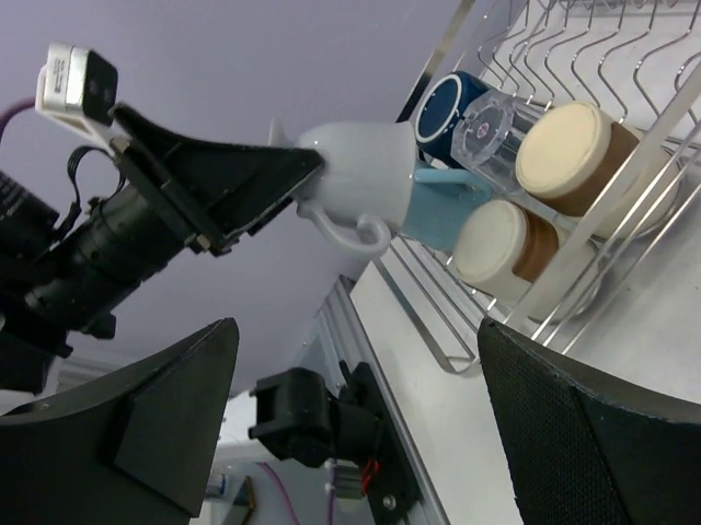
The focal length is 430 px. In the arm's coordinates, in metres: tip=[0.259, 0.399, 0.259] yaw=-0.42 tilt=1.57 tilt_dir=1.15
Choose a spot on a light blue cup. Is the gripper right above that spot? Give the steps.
Light blue cup: at (446, 196)
Going straight down, the gripper lands at: (696, 446)
Offset right in the image ≈ -0.083 m
Offset up in the image ≈ 0.252 m
Image right, in the arm's axes = (cos(yaw), sin(yaw)) = (cos(-0.42), sin(-0.42)) = (0.913, -0.408)
Image up, in the arm's axes = (-sin(yaw), cos(yaw)) = (0.408, 0.913)
Move = offset right × image right + offset up × image up = -0.083 × (0.913, -0.408) + 0.252 × (0.408, 0.913) = (0.027, 0.264) m
Goal = tip + move = (0.259, 0.399) + (0.027, 0.264) = (0.286, 0.663) m
Distance to move = √(0.027² + 0.264²) = 0.265 m
Lined up (within 0.02 m)? 0.265 ≥ 0.02, so no
